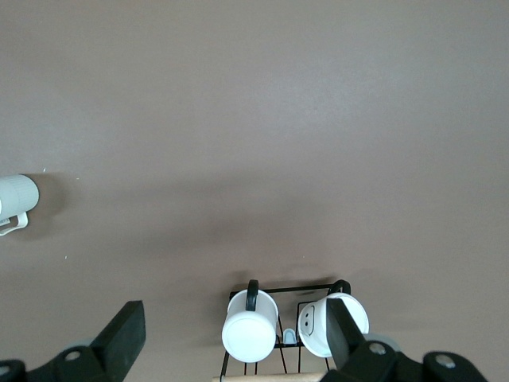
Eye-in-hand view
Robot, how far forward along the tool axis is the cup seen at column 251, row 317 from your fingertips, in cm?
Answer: About 31.1 cm, forward only.
